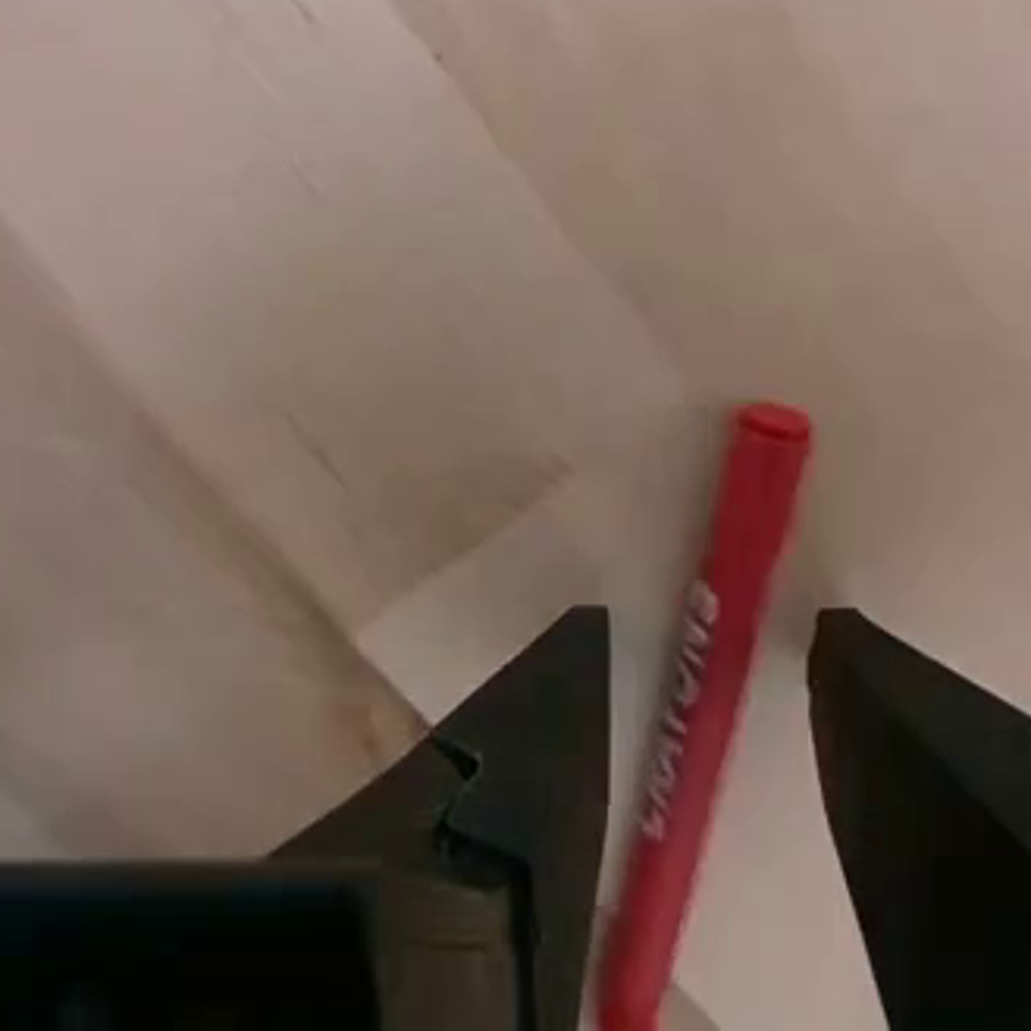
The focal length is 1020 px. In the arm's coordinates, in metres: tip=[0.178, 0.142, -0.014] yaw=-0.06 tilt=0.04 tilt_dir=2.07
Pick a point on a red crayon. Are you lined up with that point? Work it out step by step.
Red crayon: pixel (769, 430)
Going straight down, the gripper lands at: (722, 643)
Error right in the picture: about 0.005 m
Error up in the picture: about 0.023 m
Picture right, in the arm's axes = (cos(yaw), sin(yaw)) = (cos(-0.06), sin(-0.06)) = (0.998, -0.060)
Picture up, in the arm's axes = (-sin(yaw), cos(yaw)) = (0.060, 0.998)
Move = error right * picture right + error up * picture up = 0.005 * (0.998, -0.060) + 0.023 * (0.060, 0.998) = (0.006, 0.023) m
New position = tip + move = (0.178, 0.142) + (0.006, 0.023) = (0.184, 0.165) m
Distance to move = sqrt(0.006^2 + 0.023^2) = 0.024 m
Lined up (within 0.02 m)? 0.024 >= 0.02, so no
